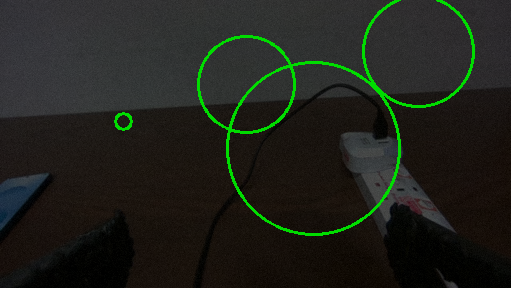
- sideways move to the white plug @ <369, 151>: right by 14.0 cm
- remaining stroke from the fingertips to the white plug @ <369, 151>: 21.2 cm
